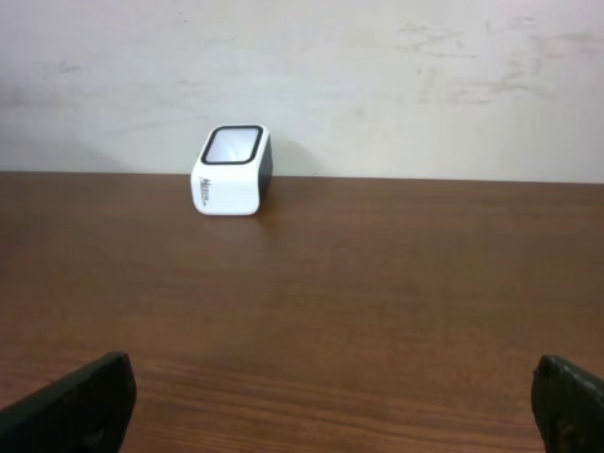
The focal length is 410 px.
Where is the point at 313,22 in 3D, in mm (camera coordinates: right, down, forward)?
(17, -268, 531)

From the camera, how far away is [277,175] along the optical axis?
659 millimetres

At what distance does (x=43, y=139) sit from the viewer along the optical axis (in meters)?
0.739

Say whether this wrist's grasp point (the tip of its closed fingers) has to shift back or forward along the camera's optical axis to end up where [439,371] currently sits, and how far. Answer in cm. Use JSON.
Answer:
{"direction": "forward", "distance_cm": 20.2}

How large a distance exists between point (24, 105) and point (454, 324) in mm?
760

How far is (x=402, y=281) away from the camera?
39.4 centimetres

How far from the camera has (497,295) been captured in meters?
0.361

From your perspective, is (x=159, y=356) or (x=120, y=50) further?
(x=120, y=50)

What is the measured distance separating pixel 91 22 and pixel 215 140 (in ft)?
0.860

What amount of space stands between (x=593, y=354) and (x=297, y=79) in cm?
47.3

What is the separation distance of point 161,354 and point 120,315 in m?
0.076

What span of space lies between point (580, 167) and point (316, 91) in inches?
14.97

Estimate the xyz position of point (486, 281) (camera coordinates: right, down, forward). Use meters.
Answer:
(0.178, 0.053, 0.381)

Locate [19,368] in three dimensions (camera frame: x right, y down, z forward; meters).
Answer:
(-0.228, 0.115, 0.345)

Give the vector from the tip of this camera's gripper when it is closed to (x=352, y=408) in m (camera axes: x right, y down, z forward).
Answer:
(0.029, 0.091, 0.184)

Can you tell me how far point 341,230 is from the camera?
488 millimetres

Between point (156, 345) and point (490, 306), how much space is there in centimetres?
29.1

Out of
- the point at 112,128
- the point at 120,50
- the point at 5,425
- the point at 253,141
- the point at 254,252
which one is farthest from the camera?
the point at 112,128

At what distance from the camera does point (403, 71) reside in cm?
53.1

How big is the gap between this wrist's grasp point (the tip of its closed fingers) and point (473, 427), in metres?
0.214

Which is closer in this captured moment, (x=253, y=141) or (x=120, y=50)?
(x=253, y=141)

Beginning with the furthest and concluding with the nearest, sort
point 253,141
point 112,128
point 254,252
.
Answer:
point 112,128
point 253,141
point 254,252

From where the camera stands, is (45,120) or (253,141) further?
(45,120)

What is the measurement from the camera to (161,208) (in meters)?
0.591

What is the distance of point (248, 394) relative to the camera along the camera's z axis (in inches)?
11.75

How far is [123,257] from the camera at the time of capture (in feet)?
1.585

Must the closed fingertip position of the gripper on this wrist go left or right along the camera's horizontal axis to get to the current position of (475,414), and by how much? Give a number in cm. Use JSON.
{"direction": "right", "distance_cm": 10.9}
